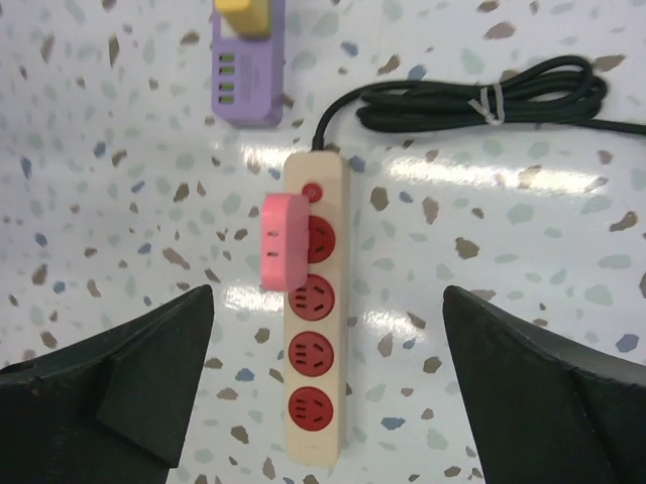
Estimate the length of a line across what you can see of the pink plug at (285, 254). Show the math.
Real size ~ 6.2 cm
Endpoints: (285, 193), (285, 291)
Apparent size = 291 - 193 = 98 px
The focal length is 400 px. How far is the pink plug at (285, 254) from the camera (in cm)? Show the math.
Depth = focal length * real size / apparent size = 400 * 6.2 / 98 = 25.3 cm
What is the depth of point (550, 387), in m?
0.08
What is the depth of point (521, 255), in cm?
29.9
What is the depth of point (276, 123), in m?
0.33
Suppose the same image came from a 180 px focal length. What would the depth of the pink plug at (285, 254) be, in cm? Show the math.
Depth = focal length * real size / apparent size = 180 * 6.2 / 98 = 11.4 cm
